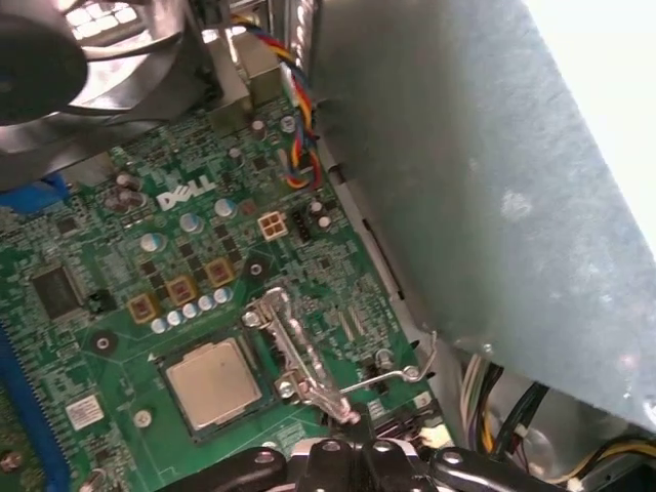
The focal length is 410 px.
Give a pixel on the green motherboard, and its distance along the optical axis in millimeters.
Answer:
(92,256), 183 millimeters

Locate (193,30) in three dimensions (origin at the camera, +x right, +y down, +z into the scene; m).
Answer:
(-0.036, -0.058, 0.106)

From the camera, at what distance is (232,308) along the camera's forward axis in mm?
187

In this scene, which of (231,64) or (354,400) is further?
(354,400)

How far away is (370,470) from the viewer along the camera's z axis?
100mm

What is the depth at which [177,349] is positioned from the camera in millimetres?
182

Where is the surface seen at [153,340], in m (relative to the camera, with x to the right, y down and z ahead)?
(-0.080, 0.041, 0.184)

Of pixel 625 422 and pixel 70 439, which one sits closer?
pixel 70 439

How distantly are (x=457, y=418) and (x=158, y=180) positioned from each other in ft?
0.613

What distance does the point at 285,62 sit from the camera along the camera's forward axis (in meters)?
0.119

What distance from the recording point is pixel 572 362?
87 mm

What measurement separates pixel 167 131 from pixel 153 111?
0.059m

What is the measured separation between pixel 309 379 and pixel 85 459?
0.343ft

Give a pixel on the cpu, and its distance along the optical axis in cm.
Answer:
(212, 382), 17.9 cm

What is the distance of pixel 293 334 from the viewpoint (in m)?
0.190

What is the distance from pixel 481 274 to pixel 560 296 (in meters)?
0.030

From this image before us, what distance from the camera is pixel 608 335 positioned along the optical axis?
0.237 ft

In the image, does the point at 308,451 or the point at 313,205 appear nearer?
the point at 308,451

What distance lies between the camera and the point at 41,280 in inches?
7.03
